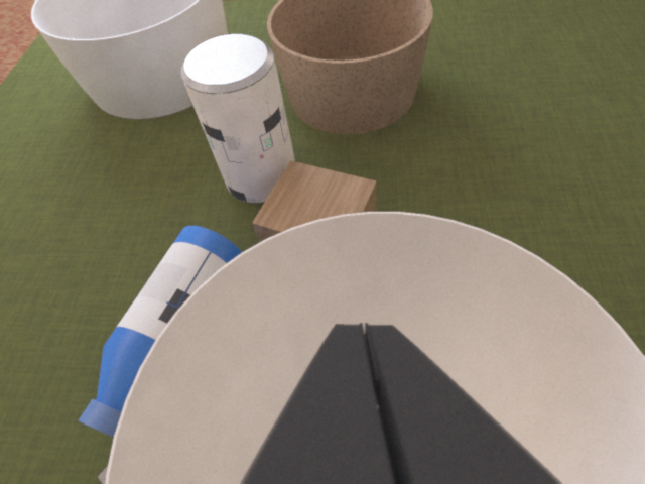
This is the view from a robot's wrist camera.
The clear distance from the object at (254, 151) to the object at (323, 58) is 38 millimeters.
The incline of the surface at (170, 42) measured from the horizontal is 87°.
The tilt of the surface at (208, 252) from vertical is 62°.
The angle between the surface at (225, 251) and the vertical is 41°.
